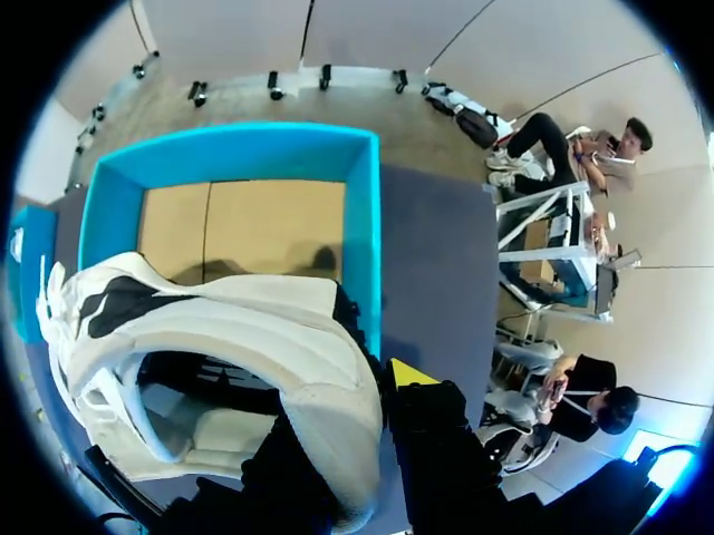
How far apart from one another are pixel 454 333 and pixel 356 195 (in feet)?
0.979

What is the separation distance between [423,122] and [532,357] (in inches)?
59.97

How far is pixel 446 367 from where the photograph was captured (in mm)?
399

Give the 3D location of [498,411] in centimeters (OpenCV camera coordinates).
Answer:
(67.0, 73.3, 96.3)

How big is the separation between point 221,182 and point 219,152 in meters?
0.094

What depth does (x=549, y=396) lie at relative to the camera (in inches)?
23.07

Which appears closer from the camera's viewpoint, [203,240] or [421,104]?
[203,240]

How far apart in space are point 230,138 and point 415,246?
31.4 cm

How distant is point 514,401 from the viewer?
2.917 ft

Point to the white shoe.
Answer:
[247, 323]

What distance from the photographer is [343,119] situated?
3.650 feet

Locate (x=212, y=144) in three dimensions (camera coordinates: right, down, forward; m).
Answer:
(-0.173, -0.141, 0.182)

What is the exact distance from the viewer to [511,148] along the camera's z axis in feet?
4.082

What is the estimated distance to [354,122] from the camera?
113.2cm

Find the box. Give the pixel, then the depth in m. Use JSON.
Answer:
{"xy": [363, 223], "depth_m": 0.241}

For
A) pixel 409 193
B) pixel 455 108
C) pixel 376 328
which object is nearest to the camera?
pixel 376 328

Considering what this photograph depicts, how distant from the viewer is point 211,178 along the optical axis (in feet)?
0.864

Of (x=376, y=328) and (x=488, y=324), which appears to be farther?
(x=488, y=324)

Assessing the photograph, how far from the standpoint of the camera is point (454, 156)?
1.344m
